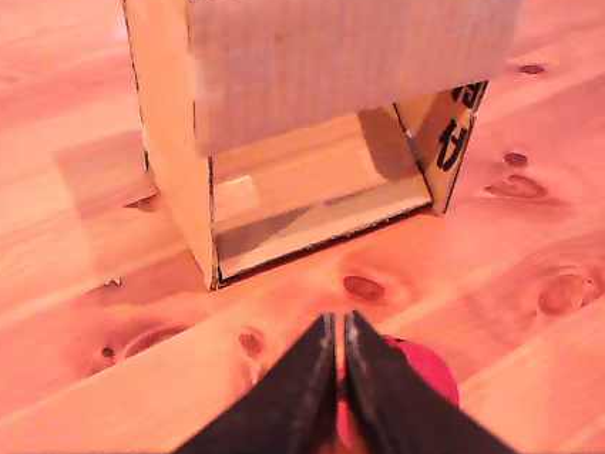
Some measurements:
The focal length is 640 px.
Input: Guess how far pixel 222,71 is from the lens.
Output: Approximately 233 mm.
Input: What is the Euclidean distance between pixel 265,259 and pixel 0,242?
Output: That's roughly 146 mm.
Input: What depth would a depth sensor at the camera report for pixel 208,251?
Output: Roughly 324 mm from the viewpoint.
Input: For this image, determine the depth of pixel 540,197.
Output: Around 401 mm.
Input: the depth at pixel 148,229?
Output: Maybe 368 mm.
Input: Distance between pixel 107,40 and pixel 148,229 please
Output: The distance is about 193 mm.
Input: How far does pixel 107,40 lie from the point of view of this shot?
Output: The depth is 483 mm.
